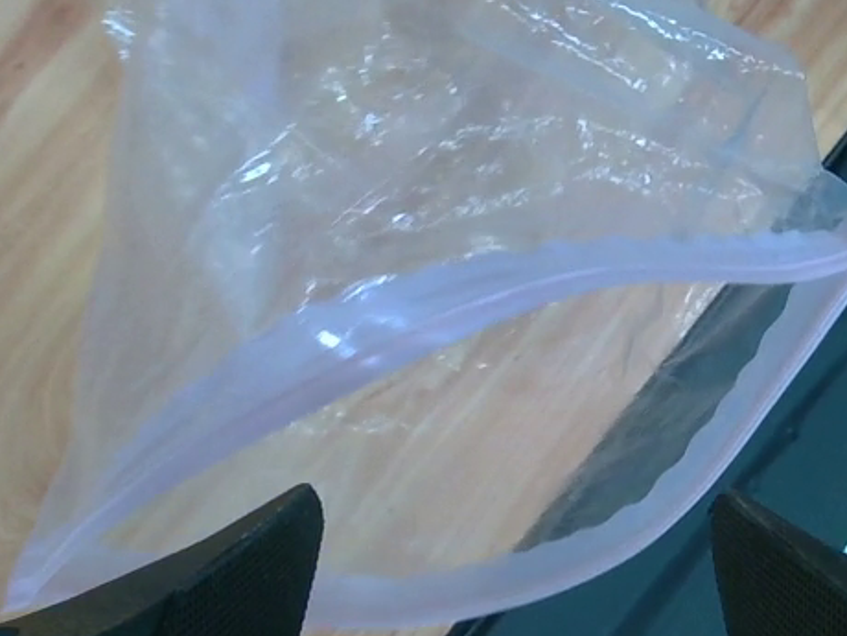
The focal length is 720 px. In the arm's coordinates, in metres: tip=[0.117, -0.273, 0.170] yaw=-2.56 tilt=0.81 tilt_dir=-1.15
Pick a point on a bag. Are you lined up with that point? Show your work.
Bag: at (431, 207)
Going straight down, the gripper lands at: (455, 434)
Error right in the picture ≈ -0.011 m
Error up in the picture ≈ 0.093 m
Picture right, in the arm's axes = (cos(yaw), sin(yaw)) = (cos(-2.56), sin(-2.56)) = (-0.836, -0.549)
Picture up, in the arm's axes = (-sin(yaw), cos(yaw)) = (0.549, -0.836)
Move = error right · picture right + error up · picture up = -0.011 · (-0.836, -0.549) + 0.093 · (0.549, -0.836) = (0.060, -0.072) m
Target = tip + move = (0.117, -0.273) + (0.060, -0.072) = (0.177, -0.345) m
Distance to move = √(0.060² + (-0.072)²) = 0.094 m
Lined up (within 0.02 m)? 0.094 ≥ 0.02, so no
